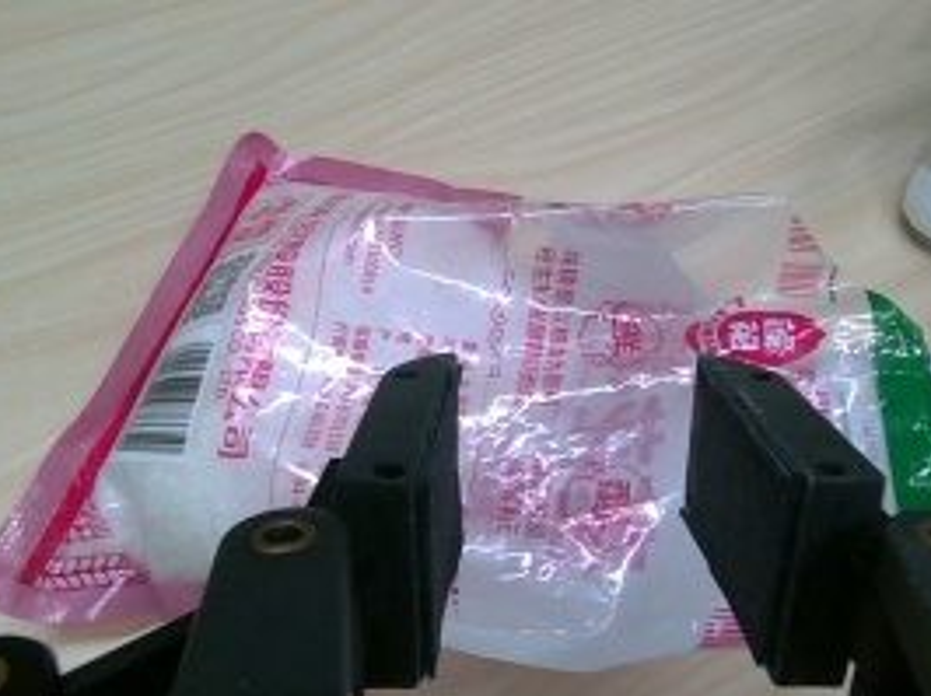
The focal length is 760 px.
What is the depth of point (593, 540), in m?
0.159
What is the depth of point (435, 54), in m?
0.307
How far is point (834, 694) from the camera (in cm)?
19.6
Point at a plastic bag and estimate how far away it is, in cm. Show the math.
Location: (351, 271)
Edges: (504, 658), (546, 206)
Apparent span = √((546 − 504)² + (658 − 206)²) = 454 px
Physical span ≈ 10.2 cm
Distance from the camera = focal length × physical span ÷ apparent span = 760 × 10.2 ÷ 454 = 17.1 cm
